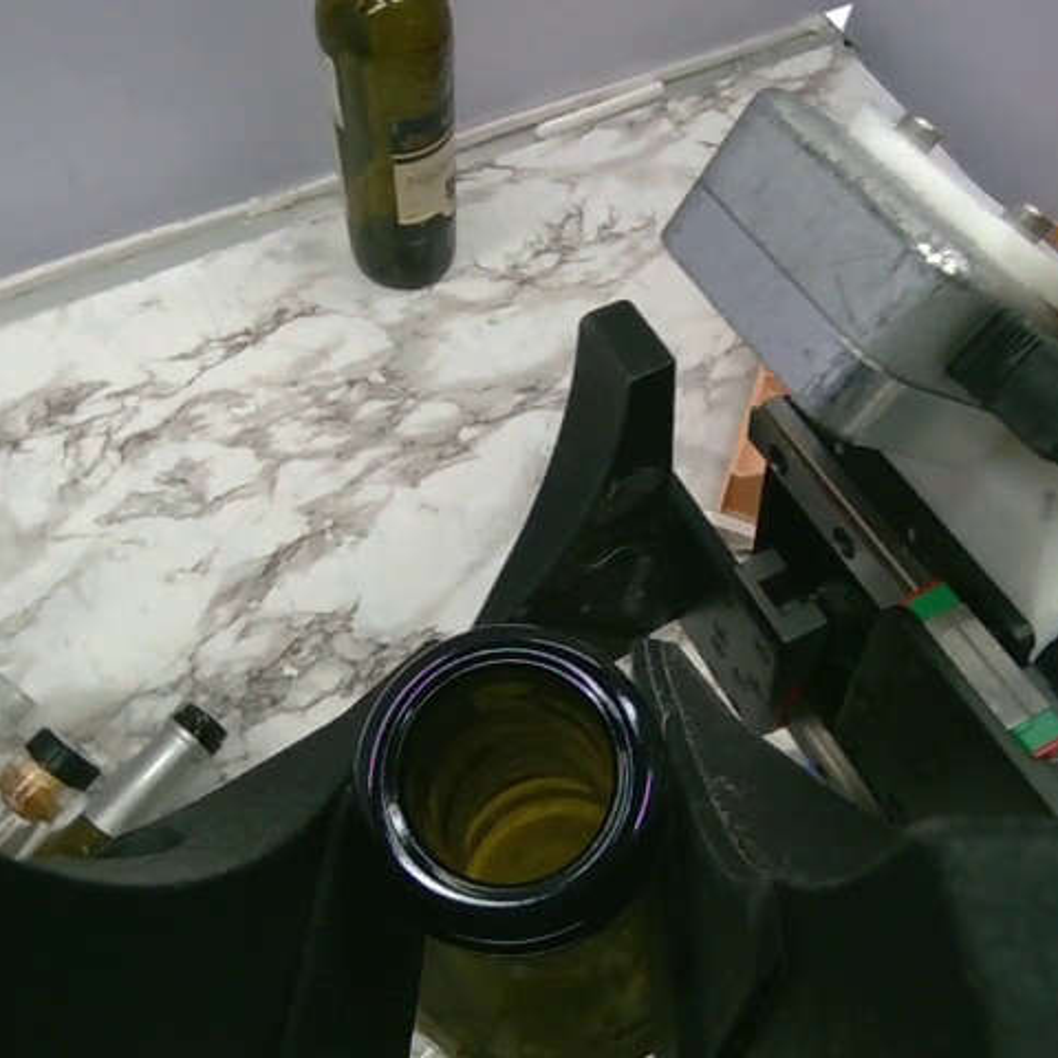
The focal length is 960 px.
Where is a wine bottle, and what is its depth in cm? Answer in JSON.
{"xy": [382, 49], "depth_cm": 50.5}
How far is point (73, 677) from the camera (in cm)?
52.7
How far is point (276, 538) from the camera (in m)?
0.58
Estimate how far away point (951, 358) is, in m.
0.11
